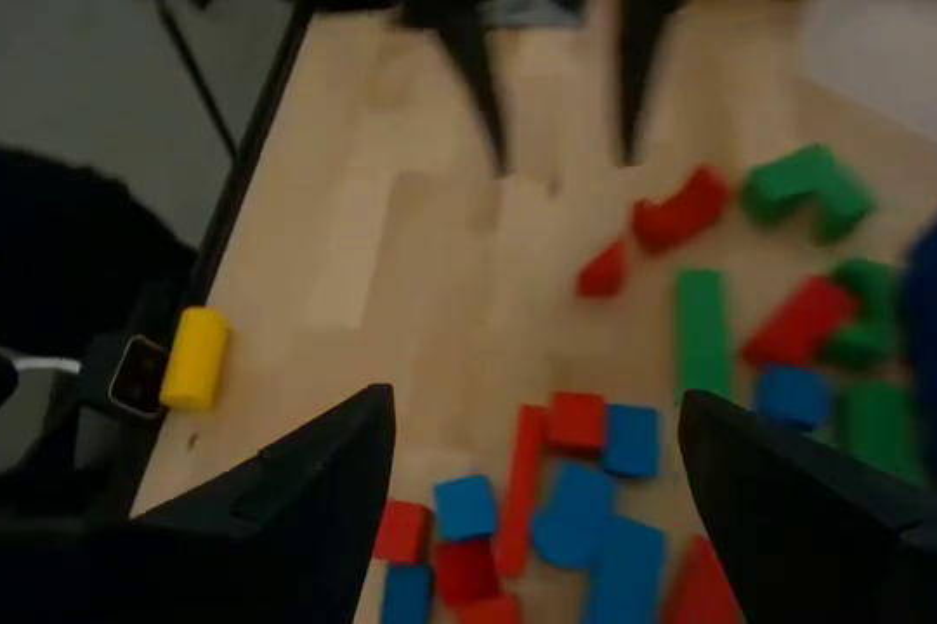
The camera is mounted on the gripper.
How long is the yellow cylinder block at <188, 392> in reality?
6.5 cm
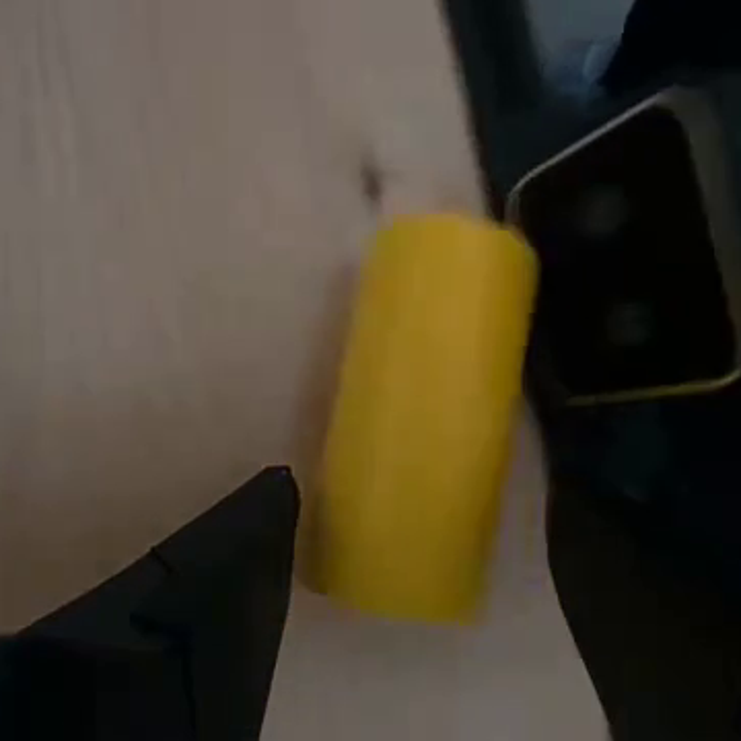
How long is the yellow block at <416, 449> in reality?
6.1 cm
